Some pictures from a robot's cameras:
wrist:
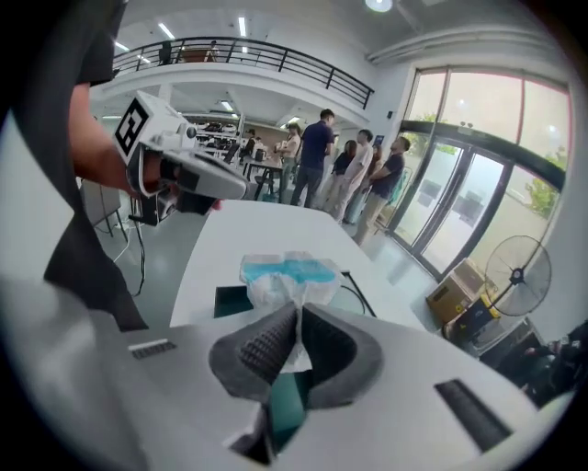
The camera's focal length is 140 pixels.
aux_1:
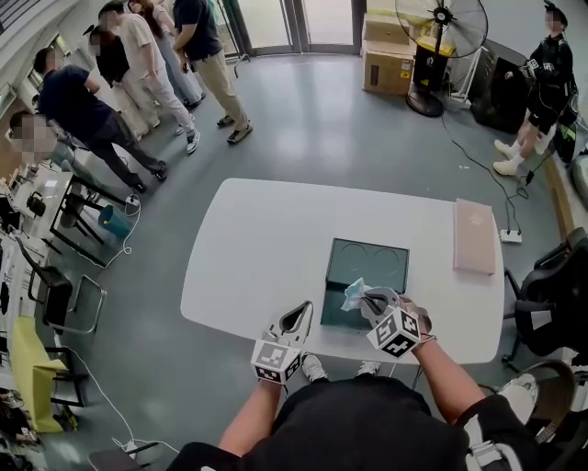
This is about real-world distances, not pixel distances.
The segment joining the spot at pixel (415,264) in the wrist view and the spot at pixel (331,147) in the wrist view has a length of 2.64 metres.
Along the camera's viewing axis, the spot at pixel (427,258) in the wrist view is 2.19 metres out.
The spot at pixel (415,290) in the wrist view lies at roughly 1.62 metres from the camera.
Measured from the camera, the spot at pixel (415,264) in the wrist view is 2.25 metres away.
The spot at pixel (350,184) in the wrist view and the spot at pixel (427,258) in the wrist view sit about 2.20 metres from each other.
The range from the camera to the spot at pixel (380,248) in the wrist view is 2.38 metres.
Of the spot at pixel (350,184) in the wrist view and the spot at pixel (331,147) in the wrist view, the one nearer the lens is the spot at pixel (331,147) in the wrist view.
